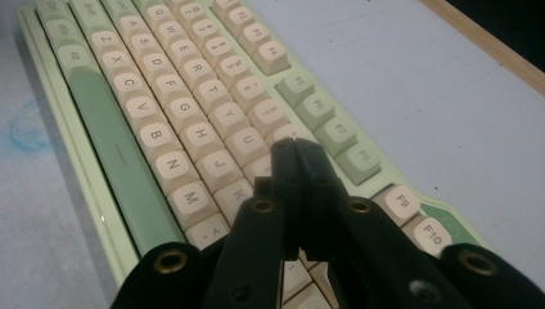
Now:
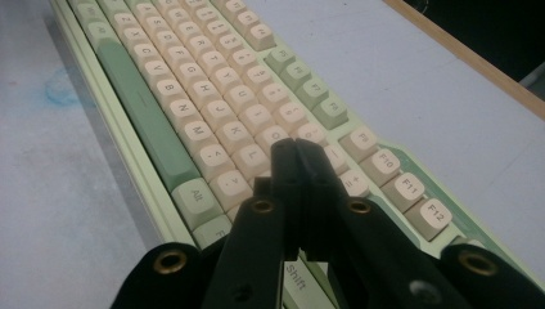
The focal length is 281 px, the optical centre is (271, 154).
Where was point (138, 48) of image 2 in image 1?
[118, 79]
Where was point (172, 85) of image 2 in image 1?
[160, 131]
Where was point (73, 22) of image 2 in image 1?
[43, 43]
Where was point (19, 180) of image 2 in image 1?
out of view
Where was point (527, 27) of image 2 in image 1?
out of view
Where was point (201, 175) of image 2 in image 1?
hidden
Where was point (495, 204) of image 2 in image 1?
out of view
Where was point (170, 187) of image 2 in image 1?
hidden
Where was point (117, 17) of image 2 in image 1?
[95, 37]
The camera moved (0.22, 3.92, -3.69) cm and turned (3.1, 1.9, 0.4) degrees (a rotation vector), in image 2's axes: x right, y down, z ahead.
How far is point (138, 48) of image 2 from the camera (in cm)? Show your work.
In image 1: (118, 79)
Lens distortion: small
Corrected for the turn = (118, 79) rotated by (-3.1, -1.9, -0.4) degrees = (107, 95)
Shift in y = 95 - 48 = 47 px
Pixels from centre = 95 - 154 = -59 px
Depth = (focal length * move down - pixels from centre * move ahead) / shift = (281 * 3.92 - (-59) * (-3.69)) / 47 = (1101.52 - 217.71) / 47 = 883.81 / 47 = 18.8 cm
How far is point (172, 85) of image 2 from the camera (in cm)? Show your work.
In image 1: (160, 131)
Lens distortion: small
Corrected for the turn = (160, 131) rotated by (-3.1, -1.9, -0.4) degrees = (149, 147)
Shift in y = 147 - 85 = 62 px
Pixels from centre = 147 - 154 = -7 px
Depth = (focal length * move down - pixels from centre * move ahead) / shift = (281 * 3.92 - (-7) * (-3.69)) / 62 = (1101.52 - 25.83) / 62 = 1075.69 / 62 = 17.3 cm
